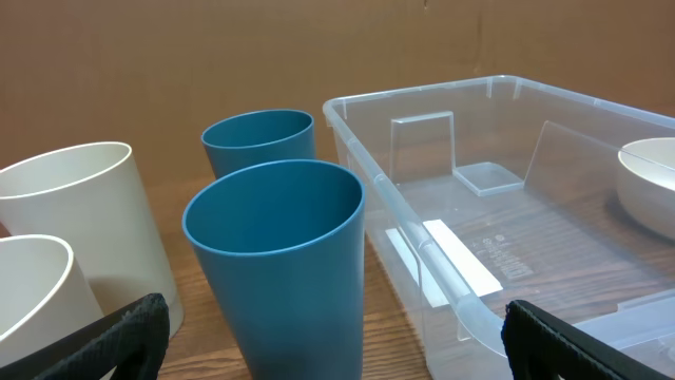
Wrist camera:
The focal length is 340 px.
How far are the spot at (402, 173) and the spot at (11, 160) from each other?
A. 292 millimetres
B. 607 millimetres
B
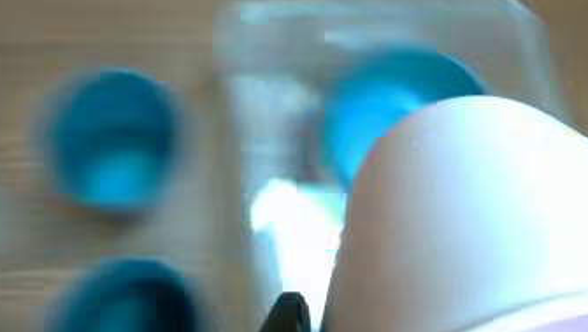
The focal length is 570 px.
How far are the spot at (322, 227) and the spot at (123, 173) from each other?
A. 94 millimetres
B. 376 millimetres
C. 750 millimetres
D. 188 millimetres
D
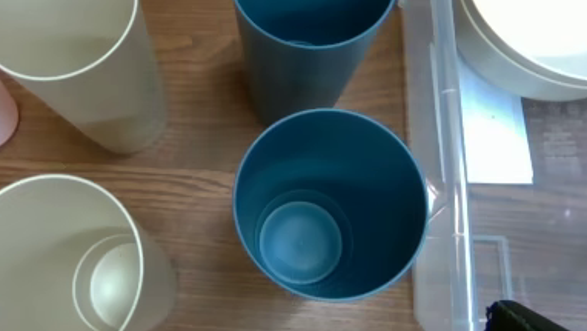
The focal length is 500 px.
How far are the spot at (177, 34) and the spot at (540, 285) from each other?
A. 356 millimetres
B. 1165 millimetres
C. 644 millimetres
A
